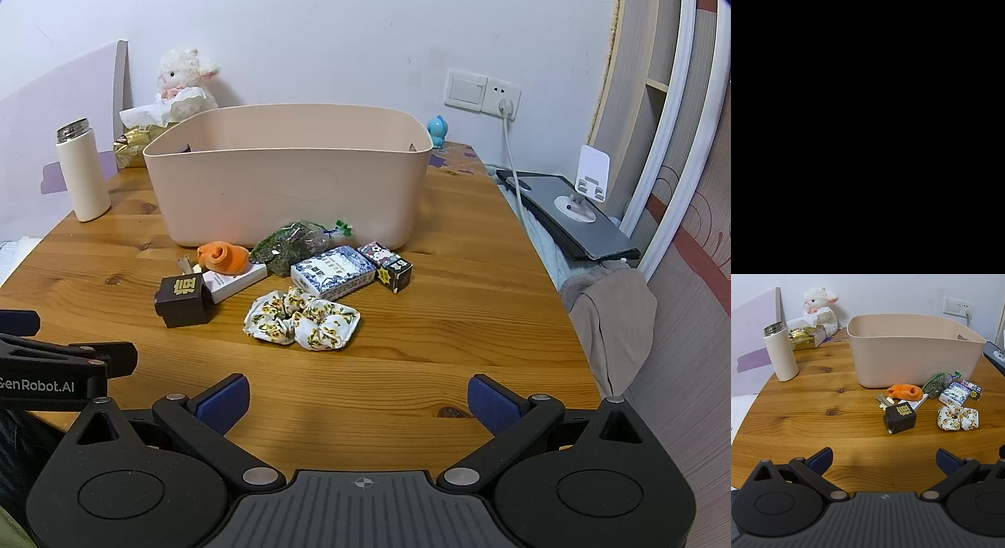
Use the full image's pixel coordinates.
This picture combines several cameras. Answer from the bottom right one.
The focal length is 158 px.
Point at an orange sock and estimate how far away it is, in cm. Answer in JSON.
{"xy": [904, 392], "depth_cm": 26.8}
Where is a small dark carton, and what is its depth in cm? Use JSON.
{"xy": [972, 389], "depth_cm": 30.3}
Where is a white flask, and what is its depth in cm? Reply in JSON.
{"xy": [779, 354], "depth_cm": 30.1}
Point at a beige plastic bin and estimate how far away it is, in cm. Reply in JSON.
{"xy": [914, 354], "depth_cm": 26.2}
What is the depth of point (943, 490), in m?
0.06
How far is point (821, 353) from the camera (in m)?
0.46
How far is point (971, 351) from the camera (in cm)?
26.7
